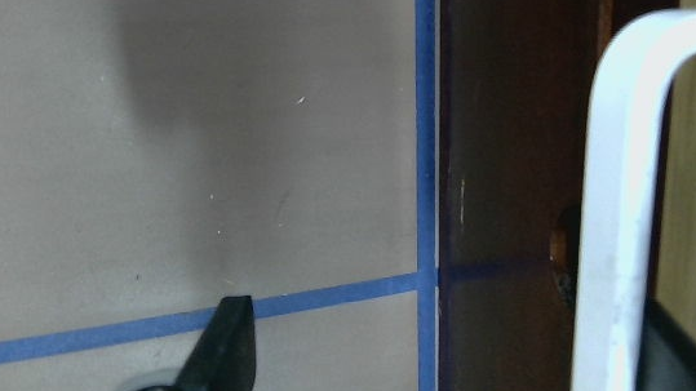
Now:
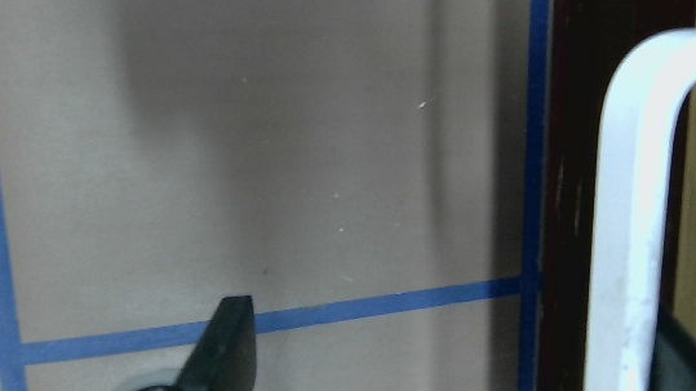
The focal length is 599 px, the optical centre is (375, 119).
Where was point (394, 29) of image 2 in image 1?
[266, 21]
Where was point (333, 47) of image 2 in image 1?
[199, 41]
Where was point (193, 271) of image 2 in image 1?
[57, 279]
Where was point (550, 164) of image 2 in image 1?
[442, 158]
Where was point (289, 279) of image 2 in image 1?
[165, 284]
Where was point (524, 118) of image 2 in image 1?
[414, 110]
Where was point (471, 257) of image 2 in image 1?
[363, 255]
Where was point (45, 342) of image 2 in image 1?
out of view
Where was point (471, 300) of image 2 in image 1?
[365, 298]
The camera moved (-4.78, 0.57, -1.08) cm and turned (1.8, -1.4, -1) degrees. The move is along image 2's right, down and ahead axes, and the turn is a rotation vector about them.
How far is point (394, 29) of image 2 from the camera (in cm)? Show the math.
In image 1: (266, 21)
Lens distortion: small
Corrected for the turn = (266, 21) rotated by (-1.8, 1.4, 1) degrees = (283, 39)
Parallax in x = 283 − 394 = -111 px
Pixels from centre = 283 − 375 = -92 px
Depth = (focal length × move right − pixels from centre × move ahead) / parallax = (599 × (-4.78) − (-92) × (-1.08)) / (-111) = (-2863.22 − 99.36) / (-111) = -2962.58 / (-111) = 26.7 cm
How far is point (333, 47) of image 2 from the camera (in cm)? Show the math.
In image 1: (199, 41)
Lens distortion: small
Corrected for the turn = (199, 41) rotated by (-1.8, 1.4, 1) degrees = (217, 58)
Parallax in x = 217 − 333 = -116 px
Pixels from centre = 217 − 375 = -158 px
Depth = (focal length × move right − pixels from centre × move ahead) / parallax = (599 × (-4.78) − (-158) × (-1.08)) / (-116) = (-2863.22 − 170.64) / (-116) = -3033.86 / (-116) = 26.2 cm
